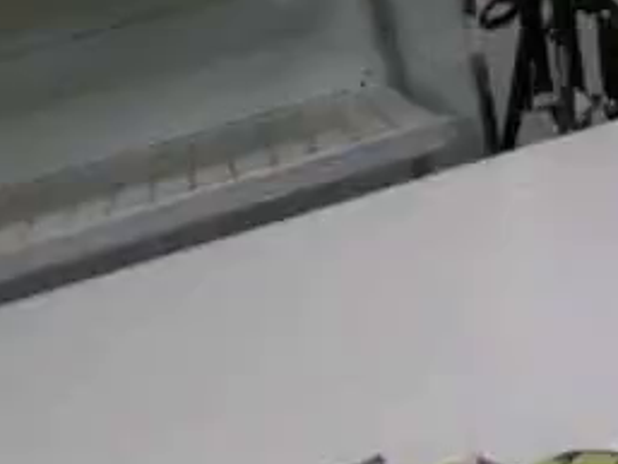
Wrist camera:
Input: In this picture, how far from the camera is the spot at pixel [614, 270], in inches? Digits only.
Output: 15.9
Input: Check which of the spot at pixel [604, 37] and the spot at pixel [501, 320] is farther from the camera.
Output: spot at pixel [604, 37]
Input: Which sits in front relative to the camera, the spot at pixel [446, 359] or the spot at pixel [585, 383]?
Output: spot at pixel [585, 383]
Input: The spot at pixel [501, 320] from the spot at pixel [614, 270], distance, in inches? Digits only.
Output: 2.8
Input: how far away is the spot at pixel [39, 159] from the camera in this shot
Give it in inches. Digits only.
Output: 54.4
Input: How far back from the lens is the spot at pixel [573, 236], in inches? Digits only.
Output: 17.9
